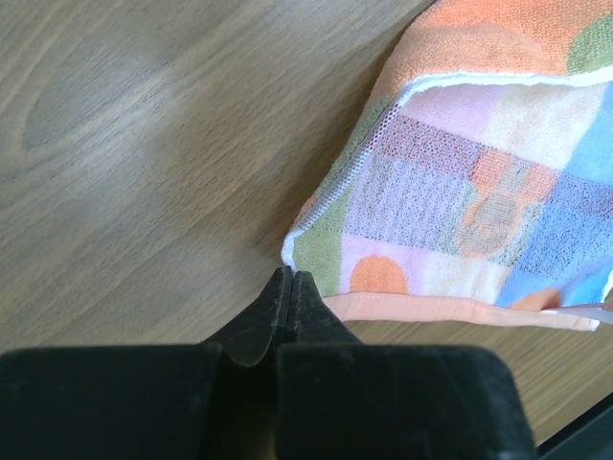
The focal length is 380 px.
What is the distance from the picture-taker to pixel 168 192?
6.37 inches

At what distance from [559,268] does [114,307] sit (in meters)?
0.248

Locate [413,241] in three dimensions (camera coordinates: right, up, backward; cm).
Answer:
(5.3, -0.3, -19.3)

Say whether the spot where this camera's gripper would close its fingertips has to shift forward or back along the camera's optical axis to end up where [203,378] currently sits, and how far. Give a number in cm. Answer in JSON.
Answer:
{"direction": "back", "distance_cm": 11.3}

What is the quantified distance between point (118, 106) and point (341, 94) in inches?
3.60

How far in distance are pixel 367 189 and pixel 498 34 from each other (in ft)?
0.277

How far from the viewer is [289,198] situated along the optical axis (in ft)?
0.577

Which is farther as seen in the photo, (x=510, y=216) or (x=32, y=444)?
(x=510, y=216)

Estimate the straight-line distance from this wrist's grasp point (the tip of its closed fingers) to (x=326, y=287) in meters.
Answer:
0.040

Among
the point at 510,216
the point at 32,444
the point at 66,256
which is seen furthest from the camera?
the point at 510,216

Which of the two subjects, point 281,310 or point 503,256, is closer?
point 281,310

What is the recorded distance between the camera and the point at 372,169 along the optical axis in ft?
0.566

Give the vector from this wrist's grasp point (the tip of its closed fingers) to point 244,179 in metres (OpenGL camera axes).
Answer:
(-0.023, 0.041, -0.018)

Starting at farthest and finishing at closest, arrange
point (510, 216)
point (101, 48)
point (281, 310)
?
1. point (510, 216)
2. point (101, 48)
3. point (281, 310)

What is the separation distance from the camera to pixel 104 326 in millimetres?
178

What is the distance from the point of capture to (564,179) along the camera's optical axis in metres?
0.201

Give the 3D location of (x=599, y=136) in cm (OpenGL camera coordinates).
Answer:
(15.3, 5.2, -19.5)

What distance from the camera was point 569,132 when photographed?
0.190 metres

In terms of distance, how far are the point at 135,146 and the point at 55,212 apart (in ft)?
0.143

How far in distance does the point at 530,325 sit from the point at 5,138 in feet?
0.987

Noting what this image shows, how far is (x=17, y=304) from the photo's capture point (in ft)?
0.538

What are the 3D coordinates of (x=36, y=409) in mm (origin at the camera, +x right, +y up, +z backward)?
(-23, -15, -31)

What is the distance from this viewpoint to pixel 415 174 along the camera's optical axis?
0.585 ft

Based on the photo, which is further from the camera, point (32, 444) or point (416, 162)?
point (416, 162)

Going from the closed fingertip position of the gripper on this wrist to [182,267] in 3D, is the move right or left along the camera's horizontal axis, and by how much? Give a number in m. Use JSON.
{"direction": "left", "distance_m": 0.054}

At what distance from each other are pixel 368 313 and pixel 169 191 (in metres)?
0.117

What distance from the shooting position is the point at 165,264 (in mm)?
173
